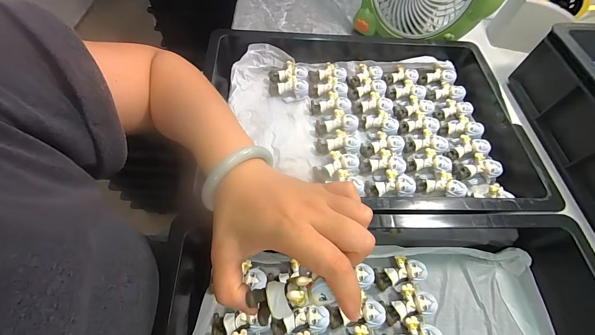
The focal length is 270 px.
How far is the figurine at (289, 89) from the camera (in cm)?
44.8
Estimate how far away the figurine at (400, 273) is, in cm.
33.5
